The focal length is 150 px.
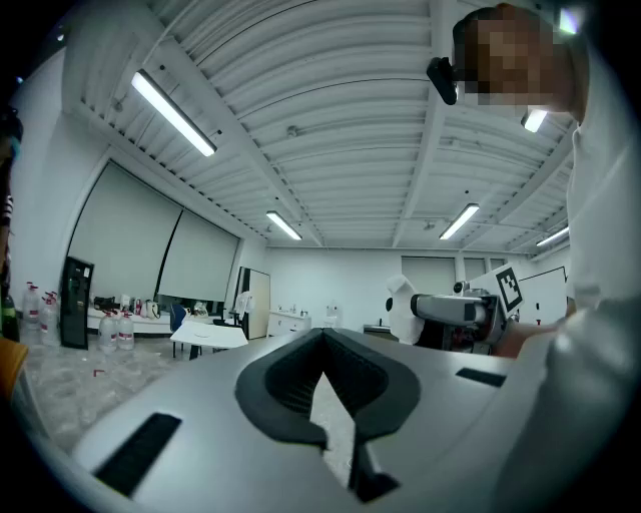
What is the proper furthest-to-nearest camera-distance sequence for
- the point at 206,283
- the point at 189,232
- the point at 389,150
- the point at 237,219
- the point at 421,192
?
the point at 237,219
the point at 206,283
the point at 189,232
the point at 421,192
the point at 389,150

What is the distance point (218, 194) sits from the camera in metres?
2.673

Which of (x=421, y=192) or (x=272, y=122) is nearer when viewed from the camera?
(x=272, y=122)

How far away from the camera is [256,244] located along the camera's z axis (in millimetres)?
4622

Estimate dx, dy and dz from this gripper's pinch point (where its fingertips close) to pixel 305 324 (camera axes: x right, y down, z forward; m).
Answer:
(-0.403, 1.726, 3.585)

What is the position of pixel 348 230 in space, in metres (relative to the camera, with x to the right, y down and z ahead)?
(0.666, -0.607, 3.710)

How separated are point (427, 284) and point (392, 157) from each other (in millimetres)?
3463

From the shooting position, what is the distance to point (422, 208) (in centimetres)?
242.2

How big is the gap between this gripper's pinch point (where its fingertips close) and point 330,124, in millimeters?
1860

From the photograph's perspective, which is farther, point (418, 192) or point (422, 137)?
point (418, 192)

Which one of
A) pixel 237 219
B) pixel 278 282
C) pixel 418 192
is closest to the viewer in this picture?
pixel 418 192

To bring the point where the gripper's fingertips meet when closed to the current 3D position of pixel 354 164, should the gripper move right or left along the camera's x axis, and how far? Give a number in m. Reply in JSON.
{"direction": "right", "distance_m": 0.420}

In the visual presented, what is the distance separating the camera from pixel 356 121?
1231 mm

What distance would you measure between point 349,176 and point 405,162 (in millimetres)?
783

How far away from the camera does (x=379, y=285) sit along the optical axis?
3.815m

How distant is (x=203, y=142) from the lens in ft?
3.683

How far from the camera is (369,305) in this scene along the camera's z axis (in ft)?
12.194

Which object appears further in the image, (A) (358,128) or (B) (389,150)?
(B) (389,150)

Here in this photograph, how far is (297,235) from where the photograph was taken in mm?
3390

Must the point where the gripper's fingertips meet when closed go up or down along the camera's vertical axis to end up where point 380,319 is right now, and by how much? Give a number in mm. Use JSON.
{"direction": "down", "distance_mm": 1559}

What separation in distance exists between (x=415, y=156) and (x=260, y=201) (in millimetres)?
2739

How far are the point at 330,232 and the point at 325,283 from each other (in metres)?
1.407

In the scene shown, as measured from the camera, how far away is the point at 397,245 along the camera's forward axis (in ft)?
12.662

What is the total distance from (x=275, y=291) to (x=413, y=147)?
183.74 inches

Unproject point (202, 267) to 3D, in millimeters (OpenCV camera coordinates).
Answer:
(-2828, 282, 3077)

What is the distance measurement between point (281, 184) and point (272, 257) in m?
3.161

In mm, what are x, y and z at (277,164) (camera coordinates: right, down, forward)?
(-604, -1264, 1889)
